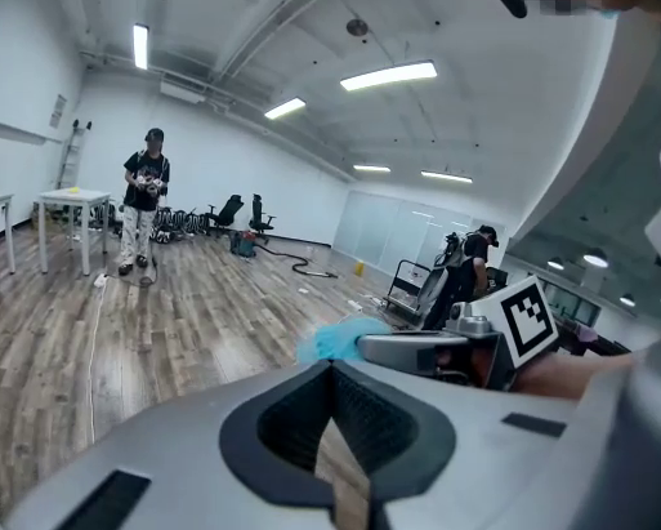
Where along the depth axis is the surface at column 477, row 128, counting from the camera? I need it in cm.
280.7 centimeters.
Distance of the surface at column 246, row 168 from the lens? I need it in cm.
437.0 centimeters.
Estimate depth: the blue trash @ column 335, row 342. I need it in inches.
7.8 inches.
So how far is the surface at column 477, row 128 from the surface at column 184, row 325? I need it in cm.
532.5 centimeters.
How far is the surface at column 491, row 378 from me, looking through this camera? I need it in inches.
4.9 inches.
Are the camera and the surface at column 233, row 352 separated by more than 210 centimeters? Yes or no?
No.
